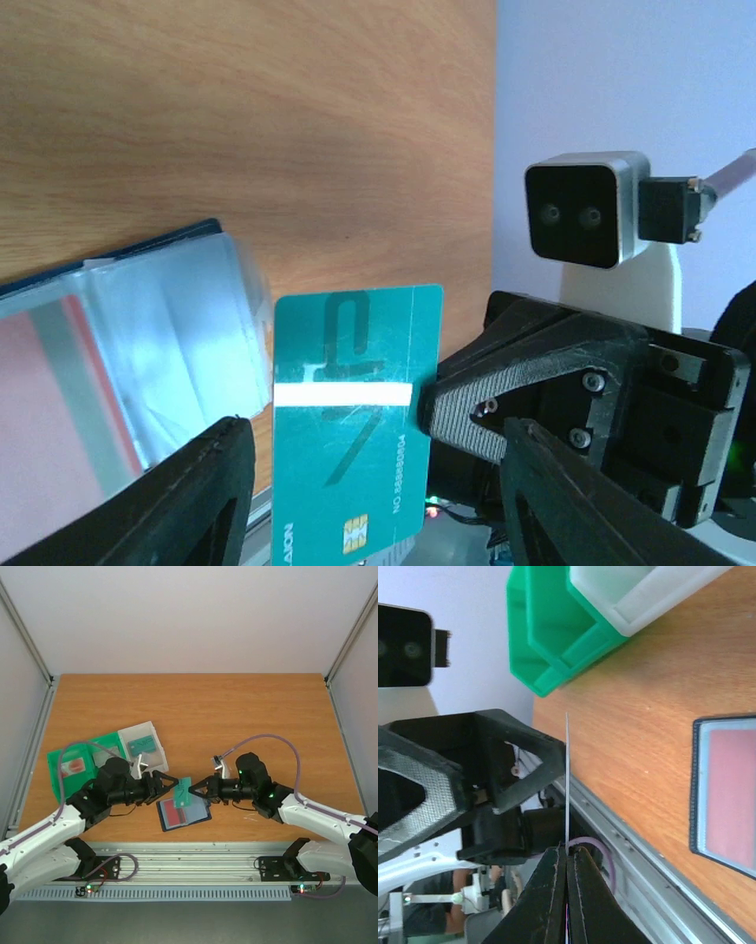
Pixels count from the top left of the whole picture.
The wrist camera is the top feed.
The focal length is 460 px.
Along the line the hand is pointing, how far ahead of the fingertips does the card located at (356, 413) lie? 1.1 in.
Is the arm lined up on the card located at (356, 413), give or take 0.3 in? No.
